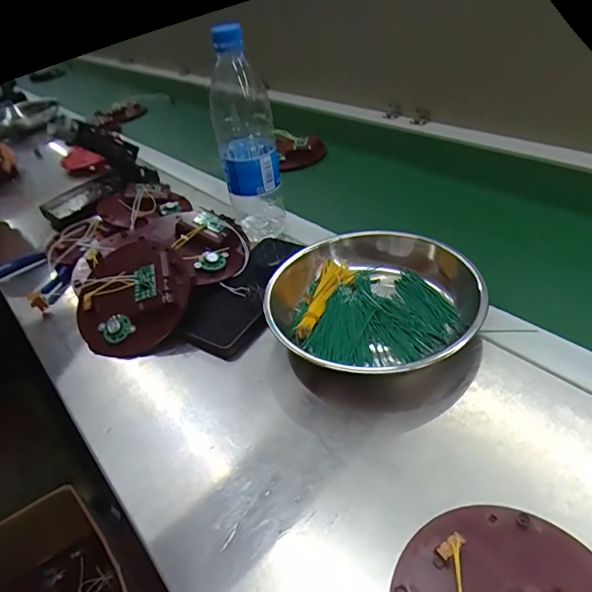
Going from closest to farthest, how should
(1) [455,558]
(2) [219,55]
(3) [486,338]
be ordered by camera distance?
(1) [455,558], (3) [486,338], (2) [219,55]

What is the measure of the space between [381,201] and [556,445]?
624 millimetres

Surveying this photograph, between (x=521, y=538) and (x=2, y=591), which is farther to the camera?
(x=2, y=591)

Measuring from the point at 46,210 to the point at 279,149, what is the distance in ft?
1.26

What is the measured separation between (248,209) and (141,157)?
0.30m

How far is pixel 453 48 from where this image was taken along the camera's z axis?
83.6 centimetres

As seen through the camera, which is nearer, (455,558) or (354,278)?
(455,558)

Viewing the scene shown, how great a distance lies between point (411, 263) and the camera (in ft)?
1.40

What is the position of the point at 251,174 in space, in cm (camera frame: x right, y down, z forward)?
(-4.9, -13.4, 50.4)

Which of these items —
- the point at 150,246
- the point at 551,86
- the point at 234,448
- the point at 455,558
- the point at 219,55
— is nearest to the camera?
the point at 455,558

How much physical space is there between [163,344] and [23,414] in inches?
38.67

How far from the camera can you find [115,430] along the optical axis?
14.77 inches

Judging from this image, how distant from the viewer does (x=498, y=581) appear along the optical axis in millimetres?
249

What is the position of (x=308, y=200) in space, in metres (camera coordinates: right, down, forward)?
(0.021, -0.166, 0.792)

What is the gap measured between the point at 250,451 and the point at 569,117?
987 mm

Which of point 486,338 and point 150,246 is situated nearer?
point 486,338

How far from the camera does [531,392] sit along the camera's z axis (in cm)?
34.1

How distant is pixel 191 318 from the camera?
0.44 metres

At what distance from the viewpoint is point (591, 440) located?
0.31 metres

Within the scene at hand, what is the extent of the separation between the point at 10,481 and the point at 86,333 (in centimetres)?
104.0

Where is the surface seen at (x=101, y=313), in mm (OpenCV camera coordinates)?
(-192, 17, 450)

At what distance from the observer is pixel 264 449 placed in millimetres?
341

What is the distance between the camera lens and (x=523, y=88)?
0.90 m
